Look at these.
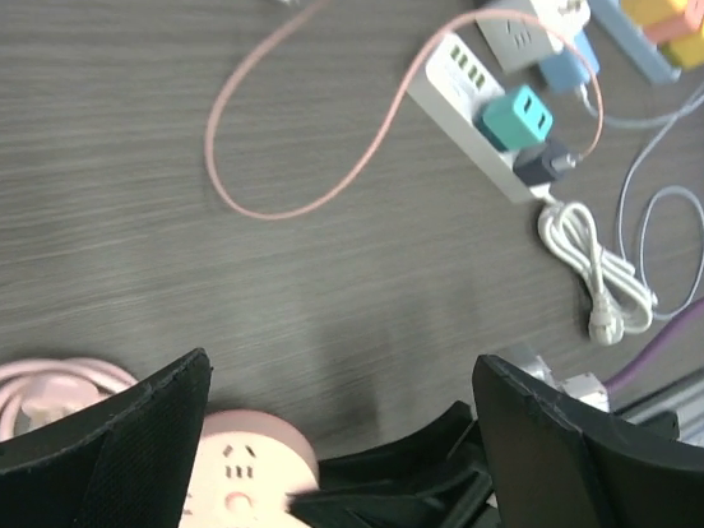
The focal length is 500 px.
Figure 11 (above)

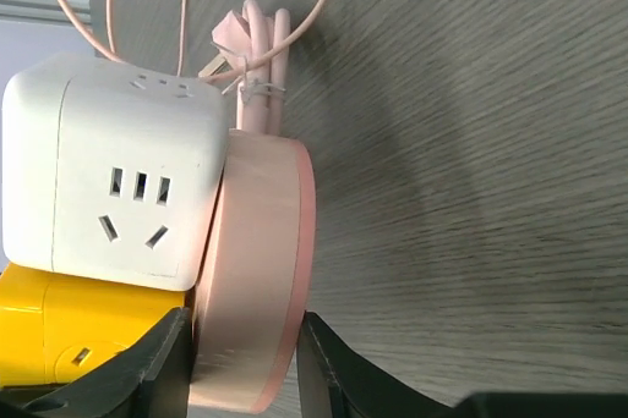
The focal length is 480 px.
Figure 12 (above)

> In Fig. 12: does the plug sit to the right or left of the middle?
left
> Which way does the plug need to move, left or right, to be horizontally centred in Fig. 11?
left
